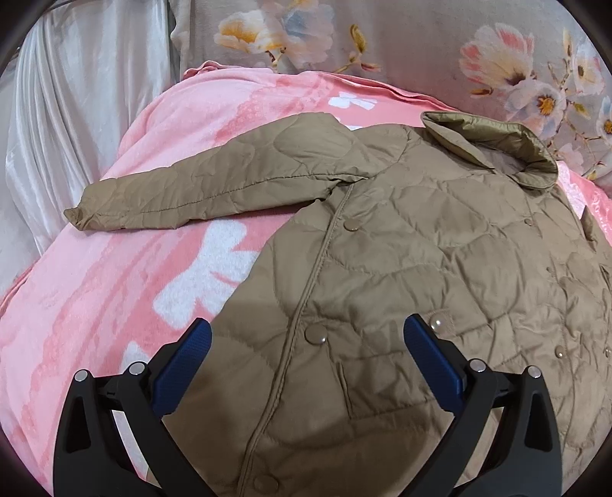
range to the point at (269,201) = 22 centimetres.
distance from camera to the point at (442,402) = 6 centimetres.
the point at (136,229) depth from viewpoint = 23 centimetres.
